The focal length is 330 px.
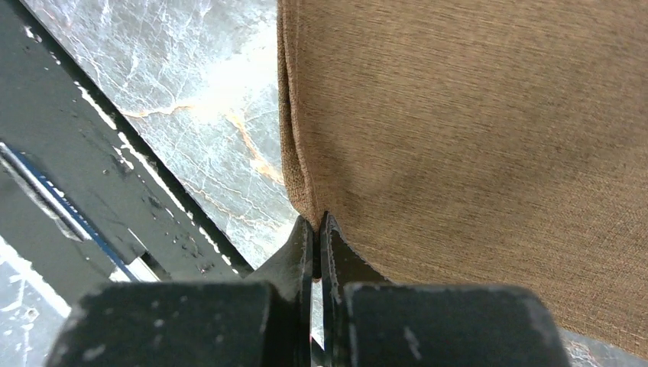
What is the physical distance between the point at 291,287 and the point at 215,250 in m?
0.131

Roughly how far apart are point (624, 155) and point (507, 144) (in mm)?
46

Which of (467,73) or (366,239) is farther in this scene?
(366,239)

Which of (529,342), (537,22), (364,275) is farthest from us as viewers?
(537,22)

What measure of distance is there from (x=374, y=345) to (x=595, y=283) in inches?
7.14

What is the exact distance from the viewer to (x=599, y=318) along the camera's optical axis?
160 millimetres

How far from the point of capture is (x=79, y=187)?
0.623 ft

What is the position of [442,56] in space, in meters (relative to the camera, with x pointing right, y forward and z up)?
(0.051, 0.141, 0.055)

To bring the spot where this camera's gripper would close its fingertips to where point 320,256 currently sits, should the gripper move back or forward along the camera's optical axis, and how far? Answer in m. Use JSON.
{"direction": "back", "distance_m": 0.047}

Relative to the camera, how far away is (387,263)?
17.1 cm

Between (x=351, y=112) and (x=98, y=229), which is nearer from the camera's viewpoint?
(x=351, y=112)

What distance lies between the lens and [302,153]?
153 mm

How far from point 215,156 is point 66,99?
8.6 cm

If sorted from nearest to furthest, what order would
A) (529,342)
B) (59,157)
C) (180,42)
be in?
1. (529,342)
2. (180,42)
3. (59,157)

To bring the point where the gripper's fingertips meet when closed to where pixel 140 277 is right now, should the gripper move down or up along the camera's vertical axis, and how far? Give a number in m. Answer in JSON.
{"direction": "down", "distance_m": 0.040}

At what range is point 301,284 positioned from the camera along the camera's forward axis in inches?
2.96

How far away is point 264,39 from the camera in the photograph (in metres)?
0.153

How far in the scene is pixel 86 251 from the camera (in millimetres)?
199

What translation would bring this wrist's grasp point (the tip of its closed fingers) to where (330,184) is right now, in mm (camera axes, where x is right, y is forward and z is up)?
(6, 13, 17)

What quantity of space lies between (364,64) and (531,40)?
0.068 meters

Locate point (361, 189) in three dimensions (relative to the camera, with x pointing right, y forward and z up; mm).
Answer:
(19, 162, -2)

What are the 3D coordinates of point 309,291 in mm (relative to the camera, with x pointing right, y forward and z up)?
(-3, 68, -22)

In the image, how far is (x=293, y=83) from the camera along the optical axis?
14.9 centimetres

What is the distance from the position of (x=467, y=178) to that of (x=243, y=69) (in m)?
0.118

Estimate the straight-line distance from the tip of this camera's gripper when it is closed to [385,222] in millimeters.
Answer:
37

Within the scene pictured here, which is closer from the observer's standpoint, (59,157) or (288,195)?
(288,195)

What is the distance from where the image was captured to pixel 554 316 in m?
0.164
